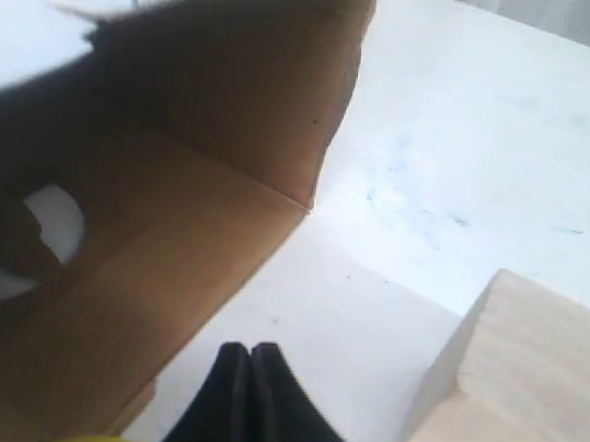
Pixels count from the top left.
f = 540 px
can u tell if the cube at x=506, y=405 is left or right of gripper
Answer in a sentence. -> Aligning the TCP with the cube at x=506, y=405 requires a shift to the right.
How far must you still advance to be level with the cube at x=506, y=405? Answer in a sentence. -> In the pointing direction, the distance still to close between the jaws and the cube at x=506, y=405 is 2.0 centimetres.
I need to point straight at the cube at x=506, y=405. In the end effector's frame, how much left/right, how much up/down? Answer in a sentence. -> To line the gripper up with the cube at x=506, y=405 in its own frame, it should move 6.9 centimetres right and 2.1 centimetres down.
